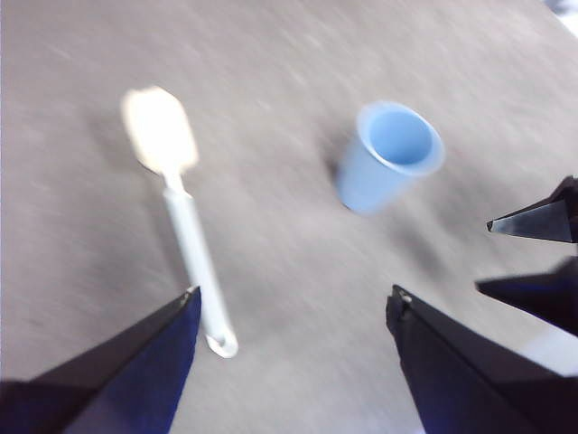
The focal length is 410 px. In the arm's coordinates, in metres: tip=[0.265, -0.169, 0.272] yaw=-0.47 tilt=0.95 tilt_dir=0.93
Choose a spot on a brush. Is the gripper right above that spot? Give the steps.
Brush: pixel (181, 207)
Spot straight below the gripper: (227, 413)
Offset right in the image ≈ -0.063 m
Offset up in the image ≈ 0.177 m
Image right, in the arm's axes = (cos(yaw), sin(yaw)) = (cos(-0.47), sin(-0.47)) = (0.892, -0.453)
Image up, in the arm's axes = (-sin(yaw), cos(yaw)) = (0.453, 0.892)
Move = offset right · image right + offset up · image up = -0.063 · (0.892, -0.453) + 0.177 · (0.453, 0.892) = (0.024, 0.186) m
Goal = tip + move = (0.265, -0.169) + (0.024, 0.186) = (0.289, 0.017) m
Length of the move = √(0.024² + 0.186²) = 0.188 m
Lined up (within 0.02 m)? 0.188 ≥ 0.02, so no
